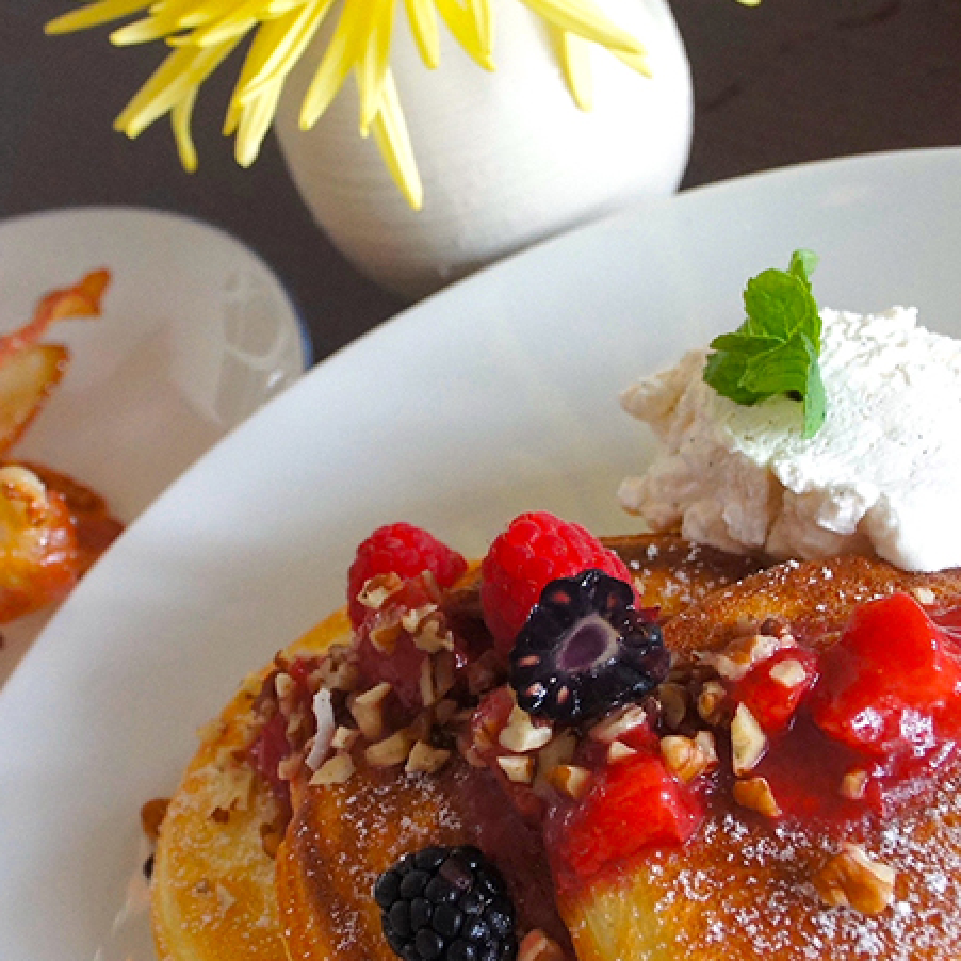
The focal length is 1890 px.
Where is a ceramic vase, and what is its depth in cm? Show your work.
Pixel: (501, 131)
Edges: (322, 229), (676, 33)
Apparent size = √((676 − 322)² + (229 − 33)²) = 405 px
True size ≈ 7.6 cm
Distance from the camera = focal length × true size ÷ apparent size = 1890 × 7.6 ÷ 405 = 35.5 cm
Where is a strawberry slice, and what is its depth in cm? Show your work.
Pixel: (900, 689)
Edges: (849, 621), (953, 753)
Apparent size = √((953 − 849)² + (753 − 621)²) = 168 px
True size ≈ 2.2 cm
Distance from the camera = focal length × true size ÷ apparent size = 1890 × 2.2 ÷ 168 = 24.8 cm
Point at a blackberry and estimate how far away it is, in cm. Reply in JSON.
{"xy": [450, 921], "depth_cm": 24.8}
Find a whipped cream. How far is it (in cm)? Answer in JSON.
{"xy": [904, 461], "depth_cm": 28.4}
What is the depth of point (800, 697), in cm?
25.5
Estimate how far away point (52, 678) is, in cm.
32.7
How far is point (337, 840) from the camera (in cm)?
27.3
